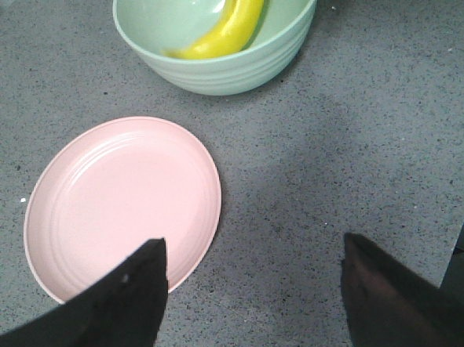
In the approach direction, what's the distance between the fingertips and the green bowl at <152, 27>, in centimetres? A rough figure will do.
35
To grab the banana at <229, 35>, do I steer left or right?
left
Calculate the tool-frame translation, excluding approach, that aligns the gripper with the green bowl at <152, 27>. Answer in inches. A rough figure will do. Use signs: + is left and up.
(4, 3)
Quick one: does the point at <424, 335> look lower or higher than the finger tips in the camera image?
Lower.
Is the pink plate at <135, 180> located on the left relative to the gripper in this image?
Yes.
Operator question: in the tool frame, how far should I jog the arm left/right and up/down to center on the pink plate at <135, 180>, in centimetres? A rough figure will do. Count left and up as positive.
(12, -8)
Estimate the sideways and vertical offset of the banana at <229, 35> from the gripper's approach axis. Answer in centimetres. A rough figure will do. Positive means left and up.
(2, 6)
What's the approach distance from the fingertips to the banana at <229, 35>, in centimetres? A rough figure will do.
32
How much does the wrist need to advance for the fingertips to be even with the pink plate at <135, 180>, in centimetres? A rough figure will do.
28
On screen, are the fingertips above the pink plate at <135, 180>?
No.
